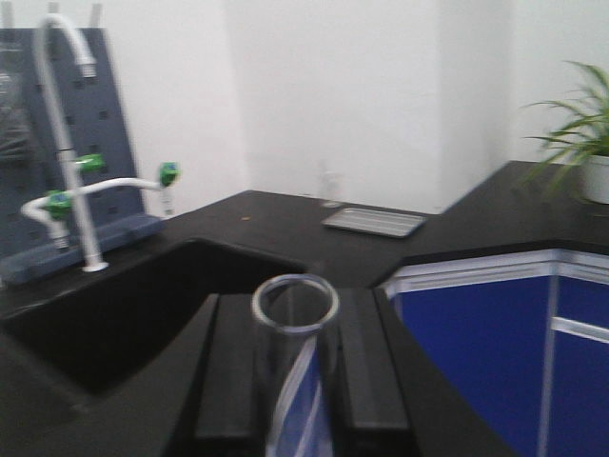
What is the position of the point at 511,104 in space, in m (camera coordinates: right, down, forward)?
(0.780, -0.368, 1.707)

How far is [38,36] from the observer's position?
3.116 ft

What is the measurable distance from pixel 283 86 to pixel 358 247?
611 mm

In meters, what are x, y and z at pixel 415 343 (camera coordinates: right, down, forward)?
(0.024, 0.027, 0.094)

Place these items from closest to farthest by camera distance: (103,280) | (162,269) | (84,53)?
(84,53) → (103,280) → (162,269)

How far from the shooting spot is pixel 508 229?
1.13 m

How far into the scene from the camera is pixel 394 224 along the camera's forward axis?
1.21 m

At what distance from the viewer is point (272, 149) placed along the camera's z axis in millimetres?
1567

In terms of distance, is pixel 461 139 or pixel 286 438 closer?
pixel 286 438

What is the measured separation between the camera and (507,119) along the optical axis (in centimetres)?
168.0

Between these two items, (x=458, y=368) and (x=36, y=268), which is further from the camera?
(x=458, y=368)

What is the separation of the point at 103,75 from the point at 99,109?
0.283 feet

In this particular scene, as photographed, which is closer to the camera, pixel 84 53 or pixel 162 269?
pixel 84 53

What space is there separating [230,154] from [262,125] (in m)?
0.15

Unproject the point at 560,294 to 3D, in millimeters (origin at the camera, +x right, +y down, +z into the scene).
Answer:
(629, 208, 1123)

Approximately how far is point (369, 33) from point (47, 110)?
0.80 meters

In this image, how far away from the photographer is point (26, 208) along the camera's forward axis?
0.93 m

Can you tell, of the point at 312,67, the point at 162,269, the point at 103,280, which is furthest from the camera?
the point at 312,67

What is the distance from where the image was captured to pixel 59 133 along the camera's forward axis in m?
1.02

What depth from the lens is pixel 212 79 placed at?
150.5 centimetres

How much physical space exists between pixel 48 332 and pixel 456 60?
1.15m

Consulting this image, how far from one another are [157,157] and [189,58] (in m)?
0.32

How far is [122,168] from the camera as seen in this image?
1.27 meters
